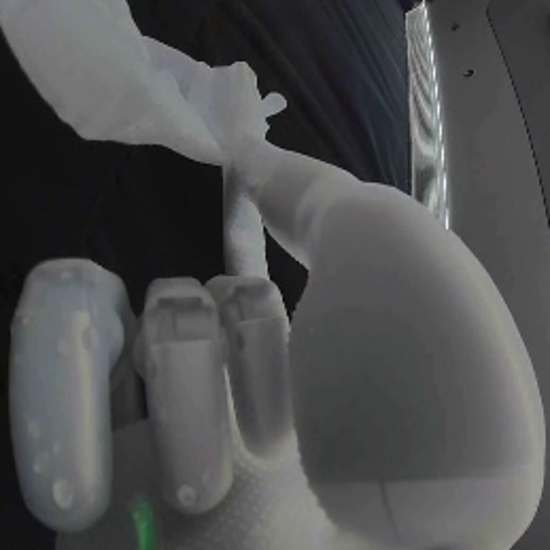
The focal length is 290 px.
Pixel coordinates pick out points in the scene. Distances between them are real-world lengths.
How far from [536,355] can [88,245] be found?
1.504 m

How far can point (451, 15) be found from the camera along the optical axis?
1.667 m

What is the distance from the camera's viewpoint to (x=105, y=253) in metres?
0.459

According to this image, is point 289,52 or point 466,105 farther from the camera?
point 466,105

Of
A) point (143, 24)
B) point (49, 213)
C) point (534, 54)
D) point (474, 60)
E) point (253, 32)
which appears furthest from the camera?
point (474, 60)

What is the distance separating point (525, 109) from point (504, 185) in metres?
0.434

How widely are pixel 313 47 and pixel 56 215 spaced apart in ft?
3.402

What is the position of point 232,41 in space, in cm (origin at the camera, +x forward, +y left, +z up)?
(72.1, 13.3, 54.4)

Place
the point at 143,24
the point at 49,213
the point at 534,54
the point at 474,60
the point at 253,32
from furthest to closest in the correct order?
1. the point at 474,60
2. the point at 534,54
3. the point at 253,32
4. the point at 143,24
5. the point at 49,213

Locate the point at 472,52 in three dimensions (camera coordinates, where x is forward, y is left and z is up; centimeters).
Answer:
(145.9, -138.2, 125.5)

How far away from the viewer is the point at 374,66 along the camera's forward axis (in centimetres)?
143.2

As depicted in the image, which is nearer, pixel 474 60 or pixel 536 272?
pixel 536 272

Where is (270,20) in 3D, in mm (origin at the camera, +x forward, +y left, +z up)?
(838, 26, 708)

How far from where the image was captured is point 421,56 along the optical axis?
1.832 metres

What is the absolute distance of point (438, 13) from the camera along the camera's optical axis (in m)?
1.788

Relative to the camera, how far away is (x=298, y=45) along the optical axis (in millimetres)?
940

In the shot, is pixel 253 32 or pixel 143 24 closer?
pixel 143 24

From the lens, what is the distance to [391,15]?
1.811m

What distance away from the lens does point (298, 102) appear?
3.028 feet

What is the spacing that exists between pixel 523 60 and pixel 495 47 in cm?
24.4

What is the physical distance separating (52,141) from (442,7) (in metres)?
2.835

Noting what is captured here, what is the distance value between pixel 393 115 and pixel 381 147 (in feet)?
1.195

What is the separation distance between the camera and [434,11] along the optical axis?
1829 millimetres
